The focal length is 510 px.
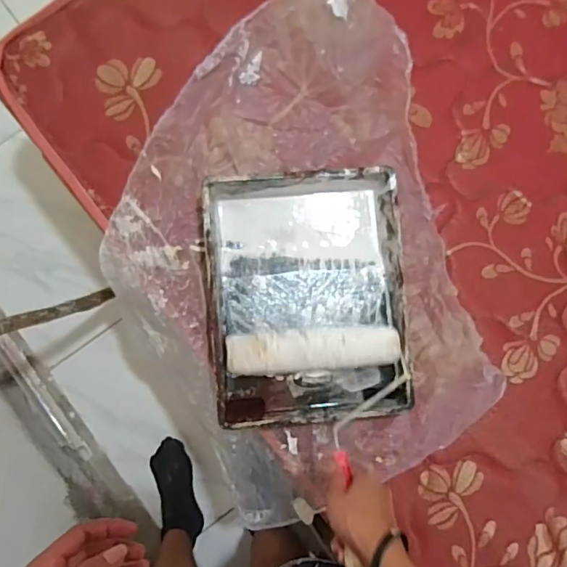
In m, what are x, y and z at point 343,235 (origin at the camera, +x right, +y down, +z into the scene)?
(0.092, -0.074, 0.783)

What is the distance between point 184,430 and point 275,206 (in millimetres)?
630

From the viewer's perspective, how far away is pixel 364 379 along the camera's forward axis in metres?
0.752

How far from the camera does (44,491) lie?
3.364 ft

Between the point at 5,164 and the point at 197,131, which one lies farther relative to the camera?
the point at 5,164

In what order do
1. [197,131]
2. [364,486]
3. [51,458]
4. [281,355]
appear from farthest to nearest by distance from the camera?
1. [51,458]
2. [197,131]
3. [281,355]
4. [364,486]

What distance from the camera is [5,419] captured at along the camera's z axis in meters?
1.030

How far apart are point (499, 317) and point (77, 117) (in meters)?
0.722

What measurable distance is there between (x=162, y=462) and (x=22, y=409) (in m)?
0.344

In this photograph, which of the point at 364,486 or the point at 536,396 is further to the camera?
the point at 536,396

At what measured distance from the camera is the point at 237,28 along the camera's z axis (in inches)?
29.33

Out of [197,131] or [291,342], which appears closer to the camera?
[291,342]

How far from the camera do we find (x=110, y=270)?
786 mm

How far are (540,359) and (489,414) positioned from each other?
118mm

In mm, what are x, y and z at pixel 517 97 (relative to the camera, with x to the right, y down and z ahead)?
(381, -303, 831)

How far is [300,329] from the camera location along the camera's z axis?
0.728 metres

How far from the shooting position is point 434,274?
785 mm

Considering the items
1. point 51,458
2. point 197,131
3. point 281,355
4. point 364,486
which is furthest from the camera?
point 51,458

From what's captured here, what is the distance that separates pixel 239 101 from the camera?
785 millimetres

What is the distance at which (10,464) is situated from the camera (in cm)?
98.7

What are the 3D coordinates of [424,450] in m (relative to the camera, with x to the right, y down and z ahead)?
(0.204, 0.242, 0.737)

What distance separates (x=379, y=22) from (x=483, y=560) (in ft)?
2.676

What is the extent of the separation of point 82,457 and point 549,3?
1267 millimetres
